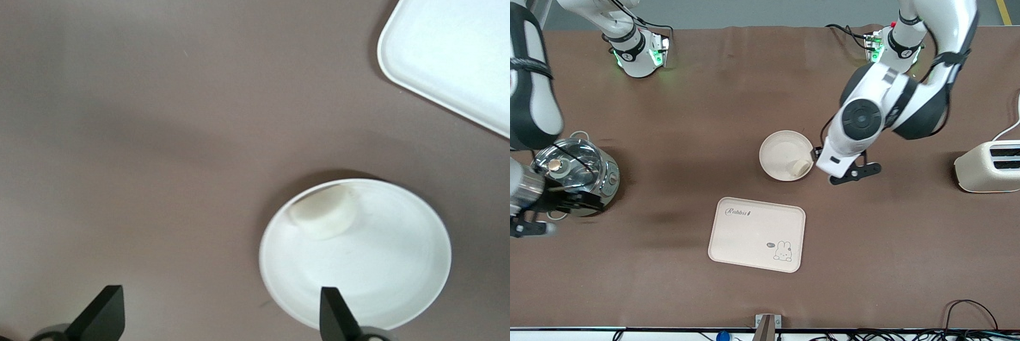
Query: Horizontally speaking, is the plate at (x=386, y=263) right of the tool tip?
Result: Yep
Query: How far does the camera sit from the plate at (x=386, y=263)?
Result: 38.1 cm
